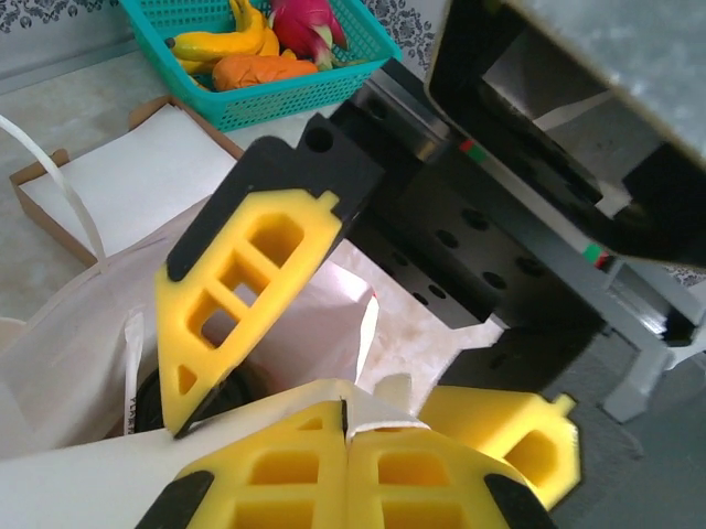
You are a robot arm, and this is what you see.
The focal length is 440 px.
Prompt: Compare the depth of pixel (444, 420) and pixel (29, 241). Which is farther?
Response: pixel (29, 241)

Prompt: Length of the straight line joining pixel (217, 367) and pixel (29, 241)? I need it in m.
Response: 0.459

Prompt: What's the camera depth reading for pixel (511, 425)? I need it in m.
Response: 0.095

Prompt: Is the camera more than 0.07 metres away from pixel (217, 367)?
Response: Yes.

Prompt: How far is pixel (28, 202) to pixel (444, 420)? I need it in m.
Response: 0.471

